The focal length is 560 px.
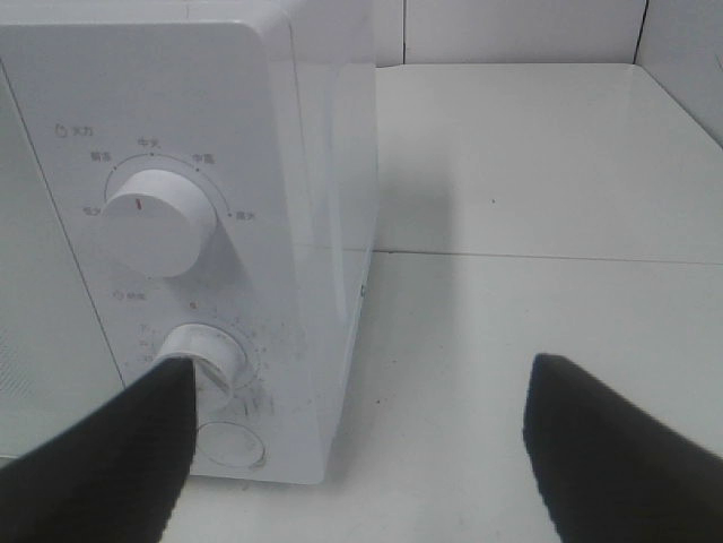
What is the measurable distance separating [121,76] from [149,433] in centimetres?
13.5

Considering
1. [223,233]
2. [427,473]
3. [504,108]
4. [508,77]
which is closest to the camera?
[223,233]

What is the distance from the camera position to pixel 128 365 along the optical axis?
265 millimetres

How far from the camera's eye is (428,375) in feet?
1.278

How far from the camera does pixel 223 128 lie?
194mm

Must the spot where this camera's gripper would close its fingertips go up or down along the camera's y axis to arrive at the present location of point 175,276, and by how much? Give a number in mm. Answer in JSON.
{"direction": "up", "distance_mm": 21}

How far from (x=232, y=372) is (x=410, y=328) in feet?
0.700

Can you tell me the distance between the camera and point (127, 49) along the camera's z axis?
0.183 m

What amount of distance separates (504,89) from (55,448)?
0.895 meters

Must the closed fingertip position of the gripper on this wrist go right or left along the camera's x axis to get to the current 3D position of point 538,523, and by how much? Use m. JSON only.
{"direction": "right", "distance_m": 0.093}

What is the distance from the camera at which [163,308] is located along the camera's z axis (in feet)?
0.792

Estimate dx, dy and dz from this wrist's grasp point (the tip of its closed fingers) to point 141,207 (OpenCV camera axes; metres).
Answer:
(-0.075, -0.046, 0.074)

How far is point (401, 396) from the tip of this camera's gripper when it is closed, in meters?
0.264

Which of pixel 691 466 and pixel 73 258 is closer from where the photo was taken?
pixel 691 466

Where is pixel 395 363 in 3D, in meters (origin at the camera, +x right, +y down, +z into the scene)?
(0.024, 0.081, 0.400)

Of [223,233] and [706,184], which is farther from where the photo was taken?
[706,184]

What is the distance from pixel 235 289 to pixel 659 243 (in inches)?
16.88

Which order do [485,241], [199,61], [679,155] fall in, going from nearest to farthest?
1. [199,61]
2. [485,241]
3. [679,155]

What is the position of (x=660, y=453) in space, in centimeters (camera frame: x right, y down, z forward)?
(4.2, 2.9, 8.0)

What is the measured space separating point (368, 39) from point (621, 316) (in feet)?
0.929

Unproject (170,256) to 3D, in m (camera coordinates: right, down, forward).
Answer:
(-0.069, 0.002, 0.204)

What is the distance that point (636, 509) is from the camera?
8.0 centimetres

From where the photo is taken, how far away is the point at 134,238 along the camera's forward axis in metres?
0.202

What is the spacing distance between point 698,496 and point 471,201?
1.744 feet

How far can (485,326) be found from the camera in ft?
1.416

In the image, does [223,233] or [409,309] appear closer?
[223,233]

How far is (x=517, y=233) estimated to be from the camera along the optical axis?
535 mm
